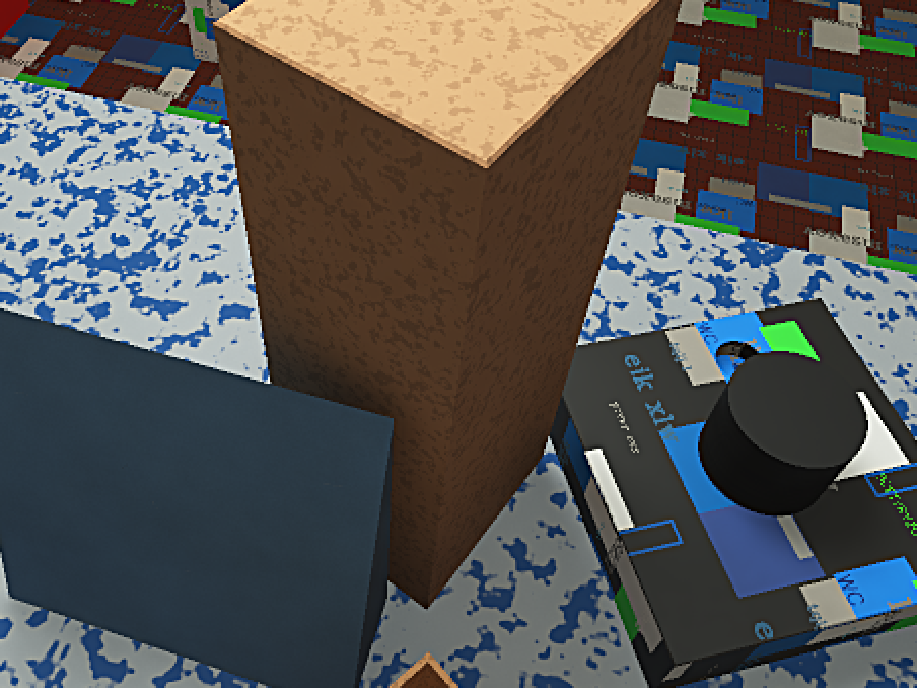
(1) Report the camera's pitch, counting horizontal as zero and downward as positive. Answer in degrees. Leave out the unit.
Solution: 54
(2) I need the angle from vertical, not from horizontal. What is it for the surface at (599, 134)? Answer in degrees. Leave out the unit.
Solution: 0
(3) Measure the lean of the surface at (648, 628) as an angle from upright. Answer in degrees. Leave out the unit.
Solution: 1
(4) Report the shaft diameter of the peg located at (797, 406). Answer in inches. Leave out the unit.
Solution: 2
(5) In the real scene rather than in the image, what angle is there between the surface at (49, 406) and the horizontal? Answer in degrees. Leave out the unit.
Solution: 72
